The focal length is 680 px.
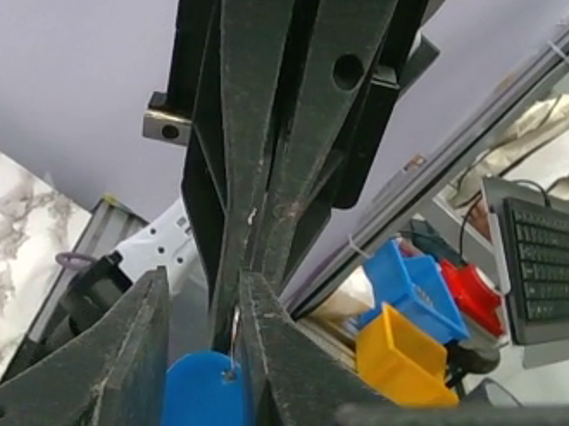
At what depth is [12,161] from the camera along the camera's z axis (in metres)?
0.83

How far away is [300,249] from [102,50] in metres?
0.67

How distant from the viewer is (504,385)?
9.944 feet

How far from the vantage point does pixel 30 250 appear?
73.9 cm

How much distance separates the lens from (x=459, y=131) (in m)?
0.83

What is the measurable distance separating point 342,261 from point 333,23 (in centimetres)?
73.7

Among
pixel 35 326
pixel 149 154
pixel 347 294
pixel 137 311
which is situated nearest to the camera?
pixel 137 311

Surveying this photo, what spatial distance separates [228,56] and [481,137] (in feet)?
2.25

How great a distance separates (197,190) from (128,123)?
66.5cm

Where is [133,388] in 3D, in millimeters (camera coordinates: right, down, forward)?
(-20, 23, 89)

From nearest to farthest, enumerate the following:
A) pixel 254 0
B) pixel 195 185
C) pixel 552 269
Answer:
pixel 254 0, pixel 195 185, pixel 552 269

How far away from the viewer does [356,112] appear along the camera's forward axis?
209mm

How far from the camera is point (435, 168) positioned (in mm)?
842

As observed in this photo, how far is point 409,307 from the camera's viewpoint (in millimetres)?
1111

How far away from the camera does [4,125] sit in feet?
2.79

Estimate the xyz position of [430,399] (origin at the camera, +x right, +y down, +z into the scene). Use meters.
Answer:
(0.219, 0.281, 1.044)

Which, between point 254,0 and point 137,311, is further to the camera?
point 254,0

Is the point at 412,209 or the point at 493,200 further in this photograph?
the point at 412,209

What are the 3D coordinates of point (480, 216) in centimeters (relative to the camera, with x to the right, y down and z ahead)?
(24.3, 0.4, 86.6)

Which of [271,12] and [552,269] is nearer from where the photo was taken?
[271,12]

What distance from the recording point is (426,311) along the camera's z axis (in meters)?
1.11

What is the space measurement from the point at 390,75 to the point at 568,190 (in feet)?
4.73

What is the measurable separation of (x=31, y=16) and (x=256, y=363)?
0.79m
